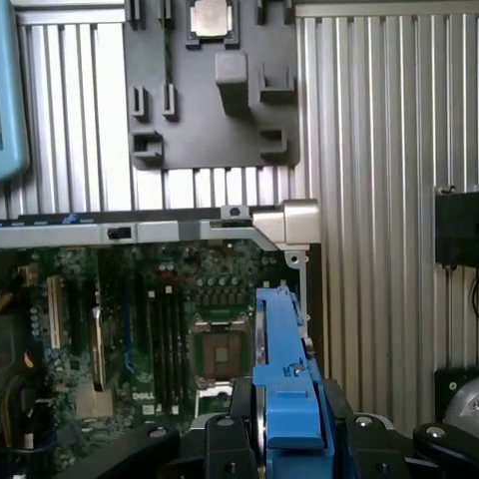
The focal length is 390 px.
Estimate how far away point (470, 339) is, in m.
0.51
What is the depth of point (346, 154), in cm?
49.2
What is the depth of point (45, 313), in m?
0.48
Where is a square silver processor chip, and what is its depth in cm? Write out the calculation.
Position in the image: (212, 15)
Endpoints: (191, 18), (232, 18)
Apparent size = 232 - 191 = 41 px
Actual size ≈ 4.9 cm
Distance = focal length * actual size / apparent size = 390 * 4.9 / 41 = 46.6 cm
